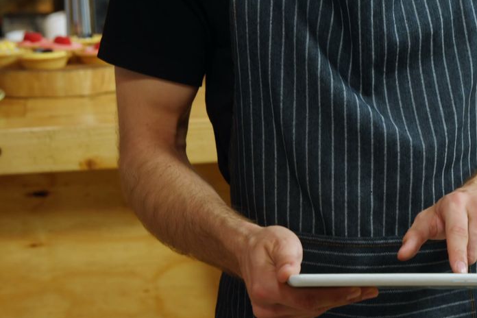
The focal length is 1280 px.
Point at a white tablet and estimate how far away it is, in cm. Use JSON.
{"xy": [406, 280], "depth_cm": 125.8}
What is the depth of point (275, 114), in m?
1.546
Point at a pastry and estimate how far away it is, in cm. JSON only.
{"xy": [44, 59], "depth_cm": 223.6}
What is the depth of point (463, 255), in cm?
133.4
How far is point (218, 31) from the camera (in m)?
1.569
